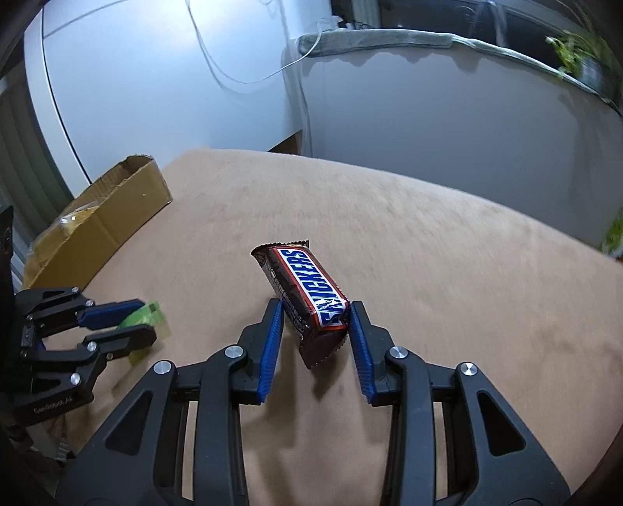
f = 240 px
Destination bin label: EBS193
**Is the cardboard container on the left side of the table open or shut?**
The cardboard container is open at the top.

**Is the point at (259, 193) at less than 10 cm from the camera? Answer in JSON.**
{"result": false}

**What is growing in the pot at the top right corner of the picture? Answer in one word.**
Plant

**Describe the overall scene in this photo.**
A dark gripper with blue-tipped fingers holds a wrapped Snickers bar above a light tan surface. To the left are a cardboard box and another dark gripper with a green item at its tips. Behind the table are pale walls or panels, a white cable and some greenery by a ledge.

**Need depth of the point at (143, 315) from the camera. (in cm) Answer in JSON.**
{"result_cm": 13.3}

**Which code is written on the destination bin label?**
EBS193

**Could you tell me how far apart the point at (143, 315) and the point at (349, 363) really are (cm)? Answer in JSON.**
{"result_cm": 14.1}

